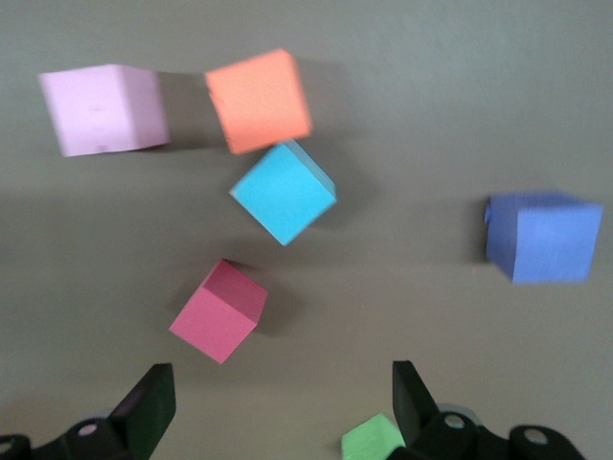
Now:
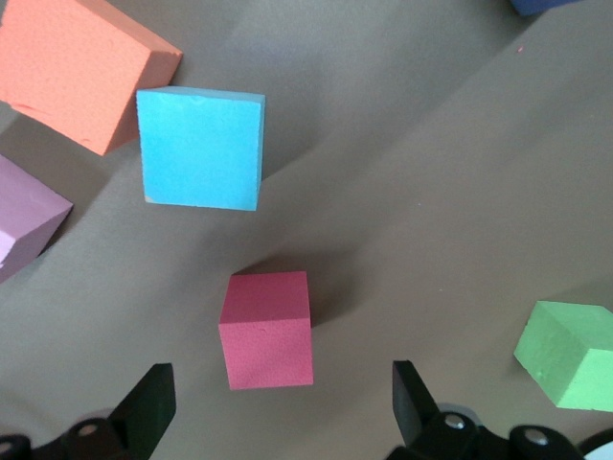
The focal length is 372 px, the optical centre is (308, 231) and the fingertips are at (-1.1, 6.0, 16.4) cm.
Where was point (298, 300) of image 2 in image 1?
[254, 307]
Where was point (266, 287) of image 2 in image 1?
[240, 284]
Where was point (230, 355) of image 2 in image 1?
[190, 308]
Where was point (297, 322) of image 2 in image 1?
[248, 321]
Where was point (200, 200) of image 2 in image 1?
[260, 217]
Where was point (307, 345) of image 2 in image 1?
[240, 339]
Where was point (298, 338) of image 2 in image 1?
[239, 331]
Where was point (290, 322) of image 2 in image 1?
[244, 318]
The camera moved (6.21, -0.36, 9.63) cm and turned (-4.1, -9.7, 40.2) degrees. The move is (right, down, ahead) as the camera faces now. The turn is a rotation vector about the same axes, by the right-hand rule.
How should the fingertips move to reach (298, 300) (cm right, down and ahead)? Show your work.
Same point in image 1: (254, 307)
Lens distortion: small
With the camera's turn undone = (254, 307) rotated by (4.1, 9.7, -40.2) degrees = (365, 277)
Disparity in x = 365 - 298 = 67 px
Pixels from centre = 365 - 308 = 57 px
Depth = (focal length * move right - pixels from centre * move ahead) / disparity = (372 * 6.21 - 57 * 9.63) / 67 = (2310.12 - 548.91) / 67 = 1761.21 / 67 = 26.3 cm
Right of the camera = (x - centre x) * depth / focal length = (298 - 308) * 26.3 / 372 = -0.7 cm
Down from the camera = (y - centre y) * depth / focal length = (300 - 231) * 26.3 / 372 = 4.9 cm
From the fingertips = (right, down, depth) - fingertips = (-0.7, 4.9, 26.3) - (-1.1, 6.0, 16.4) = (0.4, -1.1, 9.9) cm
Between the fingers? no
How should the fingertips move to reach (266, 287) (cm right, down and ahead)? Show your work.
Same point in image 1: (240, 284)
Lens distortion: small
With the camera's turn undone = (240, 284) rotated by (4.1, 9.7, -40.2) degrees = (339, 268)
Disparity in x = 339 - 266 = 73 px
Pixels from centre = 339 - 308 = 31 px
Depth = (focal length * move right - pixels from centre * move ahead) / disparity = (372 * 6.21 - 31 * 9.63) / 73 = (2310.12 - 298.53) / 73 = 2011.59 / 73 = 27.6 cm
Right of the camera = (x - centre x) * depth / focal length = (266 - 308) * 27.6 / 372 = -3.1 cm
Down from the camera = (y - centre y) * depth / focal length = (287 - 231) * 27.6 / 372 = 4.2 cm
From the fingertips = (right, down, depth) - fingertips = (-3.1, 4.2, 27.6) - (-1.1, 6.0, 16.4) = (-2.0, -1.8, 11.2) cm
Between the fingers? no
